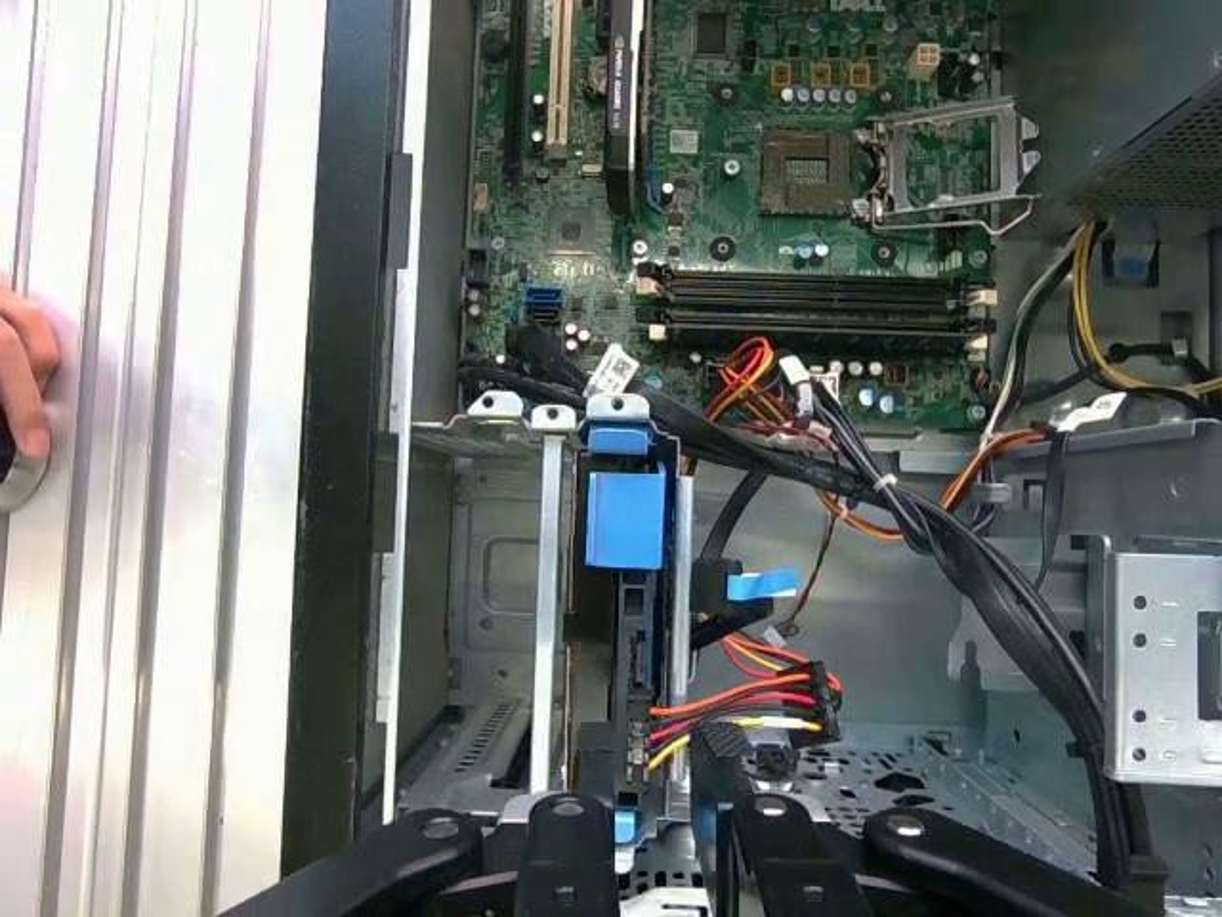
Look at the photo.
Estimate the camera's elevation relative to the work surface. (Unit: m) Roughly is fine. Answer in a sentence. It's 0.37 m up.
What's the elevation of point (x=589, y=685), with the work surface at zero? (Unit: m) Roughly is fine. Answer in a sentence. Its height is 0.15 m.
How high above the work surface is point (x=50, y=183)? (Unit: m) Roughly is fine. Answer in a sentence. Its height is 0.00 m.
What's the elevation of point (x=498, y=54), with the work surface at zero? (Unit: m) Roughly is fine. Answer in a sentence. Its height is 0.02 m.
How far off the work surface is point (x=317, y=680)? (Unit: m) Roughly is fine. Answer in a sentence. It's 0.17 m up.
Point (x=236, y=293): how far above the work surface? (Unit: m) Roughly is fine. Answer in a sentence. Its height is 0.00 m.
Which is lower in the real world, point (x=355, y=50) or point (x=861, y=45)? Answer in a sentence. Point (x=861, y=45) is lower.
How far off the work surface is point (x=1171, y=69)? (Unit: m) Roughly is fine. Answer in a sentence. Its height is 0.12 m.
